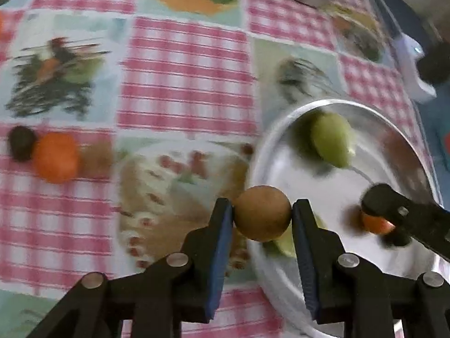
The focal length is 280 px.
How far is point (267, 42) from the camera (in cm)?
29.3
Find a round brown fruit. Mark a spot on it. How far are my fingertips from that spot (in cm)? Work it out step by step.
Where the fingertips would meet: pixel (258, 206), depth ≈ 13.1 cm
Round brown fruit: pixel (262, 213), depth ≈ 11.2 cm
Forward = object depth − fingertip depth = 11.2 − 13.1 = -1.9 cm
Right of the fingertips ≈ 0.2 cm
Down from the fingertips ≈ -0.2 cm
Distance = √(forward² + right² + down²) = √((-1.9)² + 0.2² + (-0.2)²) = 1.9 cm
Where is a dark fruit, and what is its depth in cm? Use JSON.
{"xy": [21, 142], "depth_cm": 14.4}
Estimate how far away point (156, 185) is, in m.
0.193
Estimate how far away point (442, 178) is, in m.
0.342
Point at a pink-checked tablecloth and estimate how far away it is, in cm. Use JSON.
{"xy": [185, 65], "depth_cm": 24.1}
